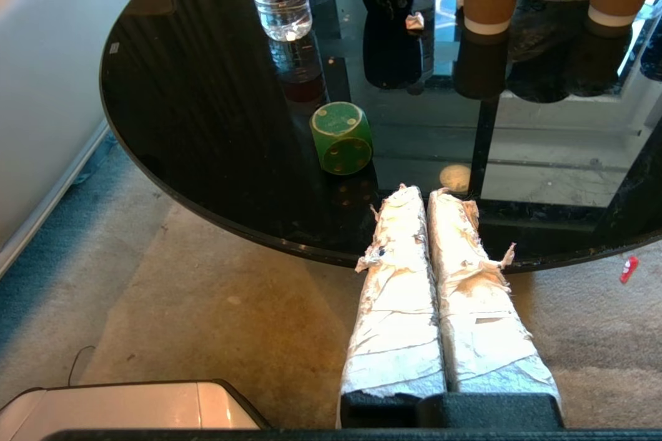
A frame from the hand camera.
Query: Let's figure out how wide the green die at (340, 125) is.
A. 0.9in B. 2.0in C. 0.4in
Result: B
